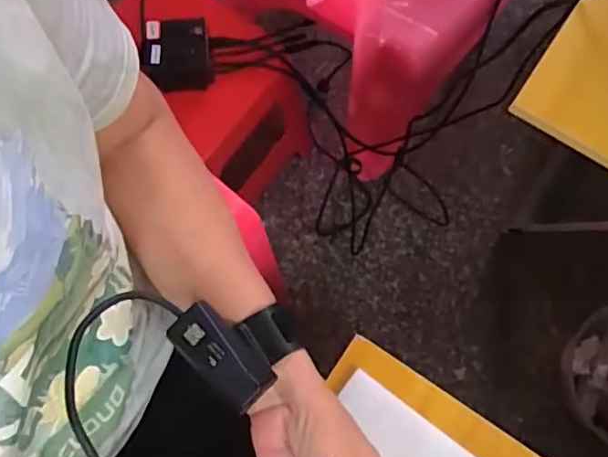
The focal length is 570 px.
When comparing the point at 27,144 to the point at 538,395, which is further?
the point at 538,395

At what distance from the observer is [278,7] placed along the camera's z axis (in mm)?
970

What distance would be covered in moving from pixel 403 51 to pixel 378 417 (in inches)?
25.37

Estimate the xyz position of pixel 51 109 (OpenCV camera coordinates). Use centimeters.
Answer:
(-12.2, -5.7, 27.5)

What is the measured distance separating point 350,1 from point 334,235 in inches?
20.13

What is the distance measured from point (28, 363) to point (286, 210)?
900 millimetres

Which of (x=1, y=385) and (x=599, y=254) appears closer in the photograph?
(x=1, y=385)

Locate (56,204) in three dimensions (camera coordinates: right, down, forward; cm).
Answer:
(-12.5, -1.2, 28.4)

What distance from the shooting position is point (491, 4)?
38.91 inches

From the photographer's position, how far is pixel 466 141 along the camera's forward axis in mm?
1270

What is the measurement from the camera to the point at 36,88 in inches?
10.33

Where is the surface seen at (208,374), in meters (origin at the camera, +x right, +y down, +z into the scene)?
(-0.062, 0.094, 0.362)

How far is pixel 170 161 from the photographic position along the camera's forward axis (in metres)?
0.415

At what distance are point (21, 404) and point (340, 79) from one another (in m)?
1.157

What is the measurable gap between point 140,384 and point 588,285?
93.0cm

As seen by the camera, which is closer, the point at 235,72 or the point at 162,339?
the point at 162,339

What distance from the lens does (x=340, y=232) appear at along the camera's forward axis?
1.141 metres

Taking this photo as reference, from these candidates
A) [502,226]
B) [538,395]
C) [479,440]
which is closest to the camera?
[479,440]

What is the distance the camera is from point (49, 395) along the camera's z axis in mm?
379

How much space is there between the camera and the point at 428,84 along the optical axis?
99.0 cm

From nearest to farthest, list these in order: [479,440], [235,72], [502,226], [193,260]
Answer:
[193,260] < [479,440] < [235,72] < [502,226]

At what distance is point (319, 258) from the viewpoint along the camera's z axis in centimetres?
111.1

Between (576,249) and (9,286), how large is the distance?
1.087 meters
